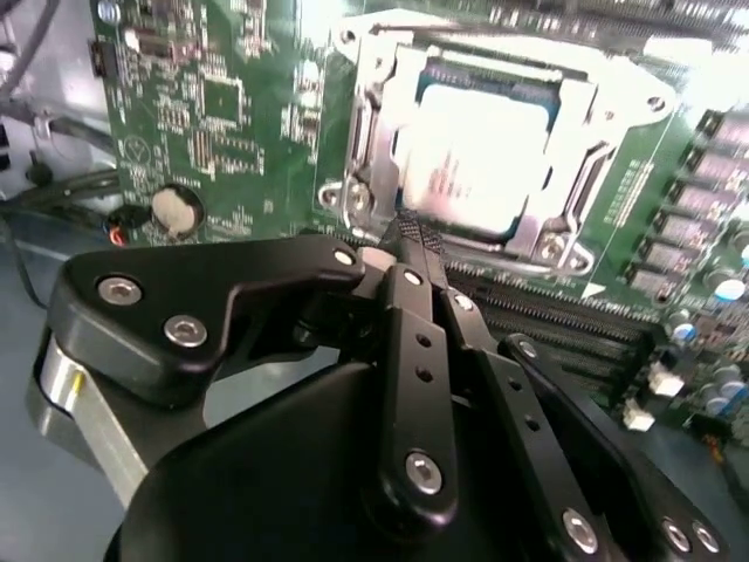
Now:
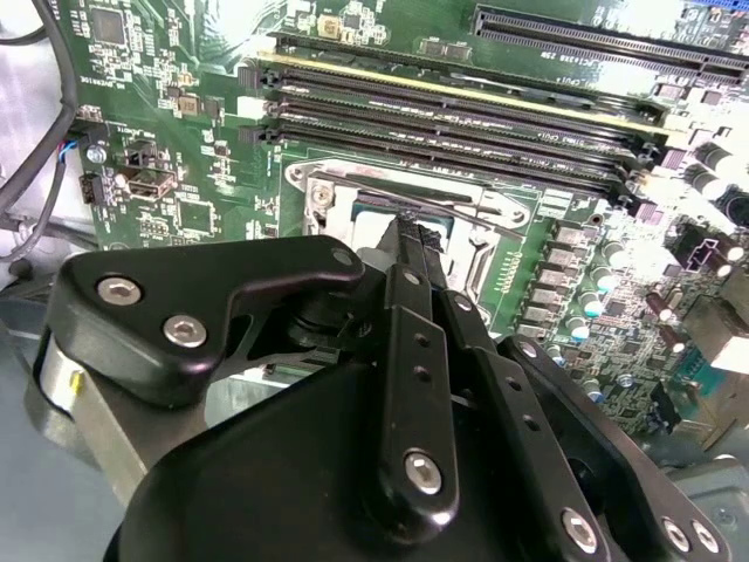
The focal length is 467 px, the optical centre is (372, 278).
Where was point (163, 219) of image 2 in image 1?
[184, 104]
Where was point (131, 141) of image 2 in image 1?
out of view
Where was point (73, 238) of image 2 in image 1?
[91, 136]
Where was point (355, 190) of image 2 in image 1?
[424, 56]
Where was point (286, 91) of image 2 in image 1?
out of view
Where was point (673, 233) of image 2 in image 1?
out of view
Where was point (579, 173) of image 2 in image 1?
out of view
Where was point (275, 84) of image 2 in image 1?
out of view
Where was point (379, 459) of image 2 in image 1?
on the gripper
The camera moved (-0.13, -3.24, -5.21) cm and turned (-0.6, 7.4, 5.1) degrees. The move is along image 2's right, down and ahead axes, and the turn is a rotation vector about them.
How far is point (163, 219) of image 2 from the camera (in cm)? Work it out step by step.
In image 1: (184, 104)
Lens distortion: small
Corrected for the turn = (184, 104) rotated by (0.6, -7.4, -5.1) degrees = (92, 108)
Disparity in y = 108 − 219 = -111 px
Pixels from centre = 108 − 278 = -170 px
Depth = (focal length × move down − pixels from centre × move ahead) / disparity = (467 × (-3.24) − (-170) × (-5.21)) / (-111) = (-1513.08 − 885.7) / (-111) = -2398.78 / (-111) = 21.6 cm
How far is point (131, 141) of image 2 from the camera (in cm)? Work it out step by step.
In image 1: out of view, so can't triangulate
Estimated depth ≈ 19.5 cm
